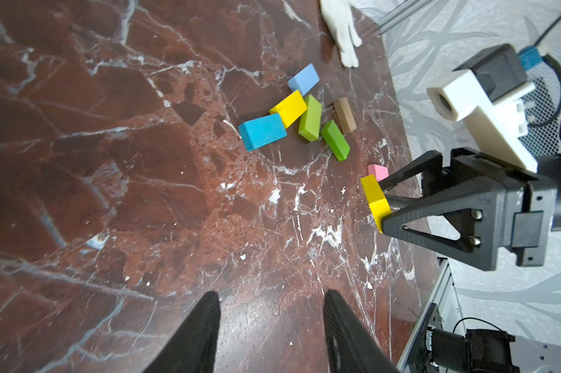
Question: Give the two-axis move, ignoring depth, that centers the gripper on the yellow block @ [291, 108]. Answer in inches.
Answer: right 1.0 inches, then up 1.4 inches

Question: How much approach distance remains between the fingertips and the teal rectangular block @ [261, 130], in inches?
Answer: 7.4 inches

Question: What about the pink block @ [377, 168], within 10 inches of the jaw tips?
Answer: no

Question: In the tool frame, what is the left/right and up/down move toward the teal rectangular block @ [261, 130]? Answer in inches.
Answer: left 0.5 inches, then up 0.8 inches

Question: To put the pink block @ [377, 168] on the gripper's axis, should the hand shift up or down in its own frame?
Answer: down

